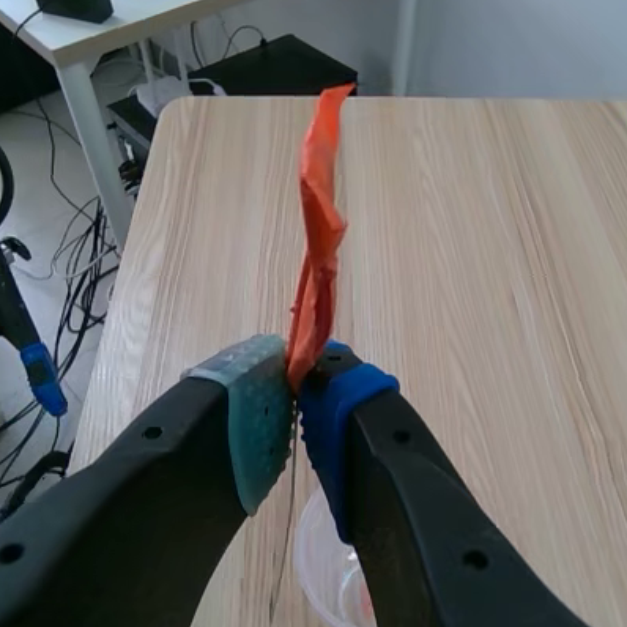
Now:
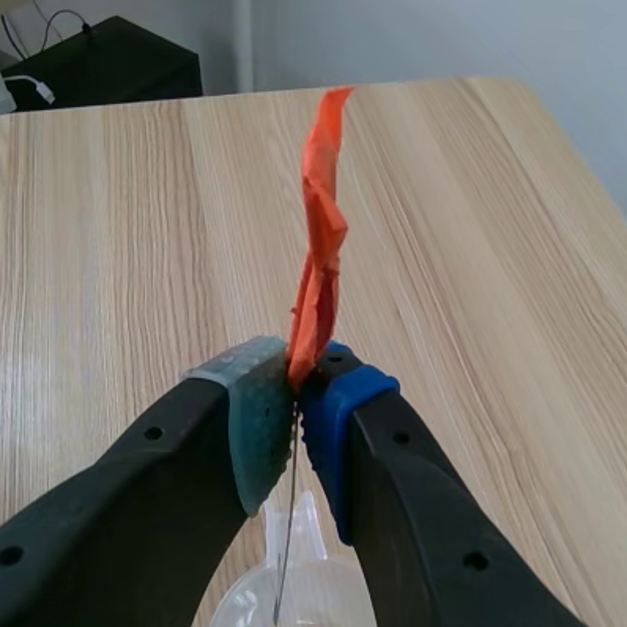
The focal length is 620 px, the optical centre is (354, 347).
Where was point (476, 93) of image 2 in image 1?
[621, 113]
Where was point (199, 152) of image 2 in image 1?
[350, 141]
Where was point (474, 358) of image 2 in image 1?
[583, 350]
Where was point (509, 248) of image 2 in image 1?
out of view
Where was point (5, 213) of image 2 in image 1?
[180, 175]
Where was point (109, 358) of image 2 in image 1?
[248, 302]
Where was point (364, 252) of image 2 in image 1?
[489, 243]
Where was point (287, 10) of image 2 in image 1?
[446, 35]
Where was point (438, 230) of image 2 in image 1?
[564, 232]
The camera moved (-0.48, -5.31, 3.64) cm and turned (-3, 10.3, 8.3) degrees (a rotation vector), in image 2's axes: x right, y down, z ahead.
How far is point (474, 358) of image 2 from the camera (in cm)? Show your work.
Match in image 1: (583, 350)
Lens distortion: small
Corrected for the turn = (583, 350) rotated by (3, -10.3, -8.3) degrees = (460, 294)
Disparity in y = 294 - 358 = -64 px
Pixels from centre = 294 - 347 = -53 px
Depth = (focal length * move down - pixels from centre * move ahead) / disparity = (620 * (-5.31) - (-53) * 3.64) / (-64) = (-3292.2 - (-192.92)) / (-64) = -3099.28 / (-64) = 48.4 cm
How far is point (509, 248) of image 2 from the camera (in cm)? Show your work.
Match in image 1: out of view, so can't triangulate
Estimated depth ~ 55.8 cm
